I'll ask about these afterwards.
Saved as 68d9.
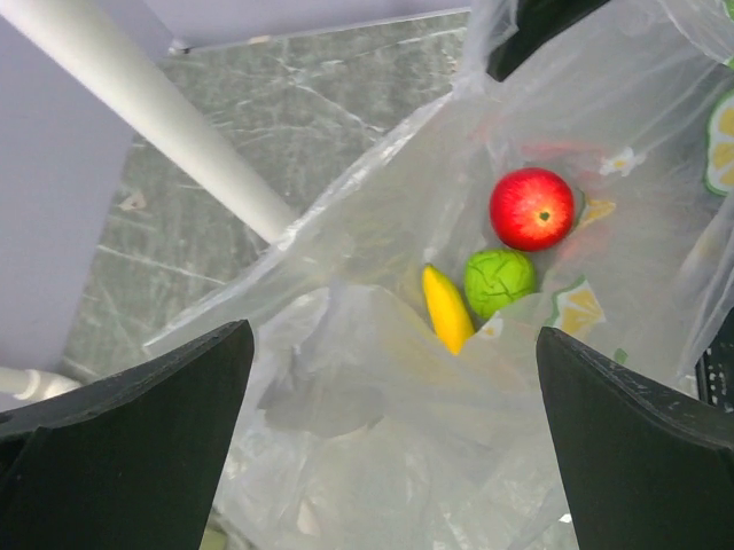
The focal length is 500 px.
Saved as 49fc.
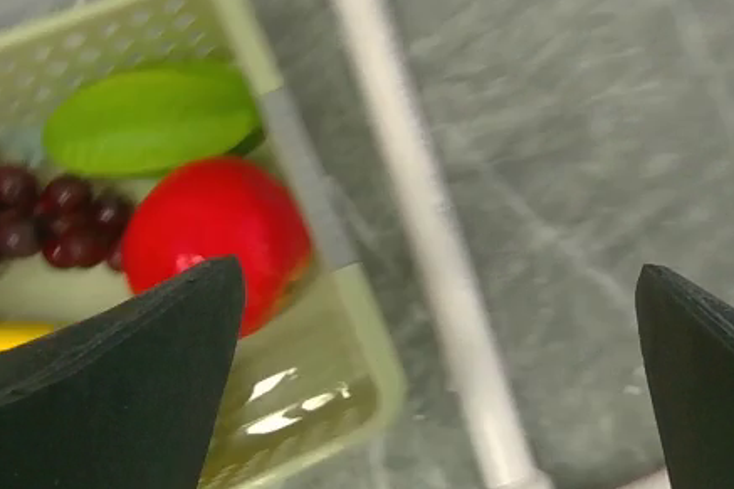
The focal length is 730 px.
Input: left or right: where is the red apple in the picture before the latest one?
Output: right
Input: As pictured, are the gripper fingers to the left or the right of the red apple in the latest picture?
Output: right
